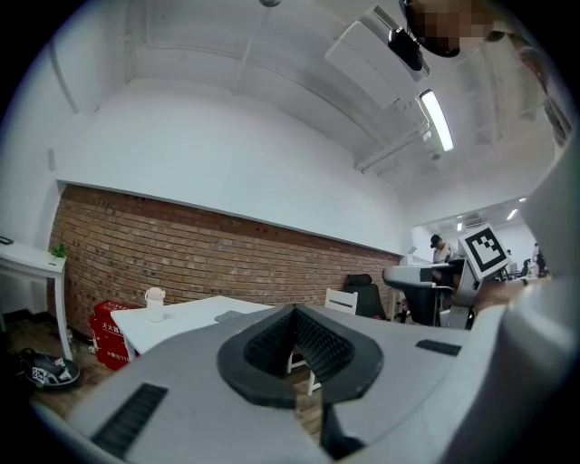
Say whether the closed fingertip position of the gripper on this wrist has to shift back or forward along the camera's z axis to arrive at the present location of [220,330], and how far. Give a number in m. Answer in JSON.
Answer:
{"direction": "back", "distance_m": 0.044}

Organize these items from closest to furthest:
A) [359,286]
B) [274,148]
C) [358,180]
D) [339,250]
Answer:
[274,148], [359,286], [339,250], [358,180]

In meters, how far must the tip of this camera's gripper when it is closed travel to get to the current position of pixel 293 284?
1.297

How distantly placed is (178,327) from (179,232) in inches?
32.36

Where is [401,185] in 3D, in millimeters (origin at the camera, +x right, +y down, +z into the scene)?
(2810, -1248, 2861)

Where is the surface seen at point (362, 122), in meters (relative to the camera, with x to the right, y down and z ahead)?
(1.138, -1.777, 1.683)

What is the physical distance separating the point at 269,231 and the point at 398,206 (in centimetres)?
335.9

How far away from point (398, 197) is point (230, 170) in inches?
154.65

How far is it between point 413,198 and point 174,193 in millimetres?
4498

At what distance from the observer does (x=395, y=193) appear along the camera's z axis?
9.768ft

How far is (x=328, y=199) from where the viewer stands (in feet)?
5.307

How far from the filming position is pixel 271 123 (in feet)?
4.716

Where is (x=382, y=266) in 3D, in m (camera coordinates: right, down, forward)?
(1.683, 0.614, 2.219)

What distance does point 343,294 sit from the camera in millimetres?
1152

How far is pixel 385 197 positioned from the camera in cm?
255.0

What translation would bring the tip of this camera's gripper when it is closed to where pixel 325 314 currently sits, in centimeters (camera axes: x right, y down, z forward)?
(1.7, 0.5, -2.1)

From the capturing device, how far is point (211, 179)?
1.006m

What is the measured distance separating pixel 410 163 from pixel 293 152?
8.790 ft

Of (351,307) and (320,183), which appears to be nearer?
(351,307)

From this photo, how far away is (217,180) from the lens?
1.032m

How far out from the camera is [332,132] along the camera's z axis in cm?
188.0

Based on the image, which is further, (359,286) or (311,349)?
(359,286)

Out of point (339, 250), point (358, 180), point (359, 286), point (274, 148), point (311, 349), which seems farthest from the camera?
point (358, 180)

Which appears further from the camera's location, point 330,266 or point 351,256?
point 351,256

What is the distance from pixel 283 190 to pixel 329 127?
1.498 metres

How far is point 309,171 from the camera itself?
5.113 ft

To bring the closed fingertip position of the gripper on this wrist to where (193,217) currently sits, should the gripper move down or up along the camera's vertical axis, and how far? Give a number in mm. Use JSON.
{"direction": "up", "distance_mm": 187}
